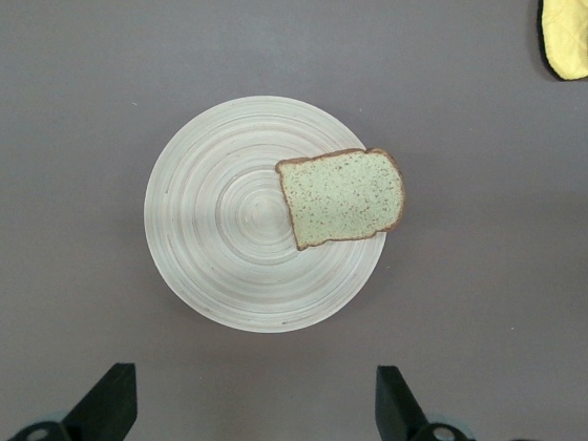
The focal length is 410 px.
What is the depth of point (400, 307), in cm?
56.9
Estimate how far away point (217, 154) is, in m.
0.498
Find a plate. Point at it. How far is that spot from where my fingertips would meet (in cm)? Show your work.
Where the fingertips would meet: pixel (258, 373), depth ≈ 16.4 cm
Plate: pixel (213, 222), depth ≈ 52.5 cm
Forward = object depth - fingertip depth = 52.5 - 16.4 = 36.1 cm
Right of the fingertips ≈ -8.0 cm
Down from the fingertips ≈ -5.9 cm
Distance = √(forward² + right² + down²) = √(36.1² + (-8.0)² + (-5.9)²) = 37.4 cm
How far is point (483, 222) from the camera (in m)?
0.543
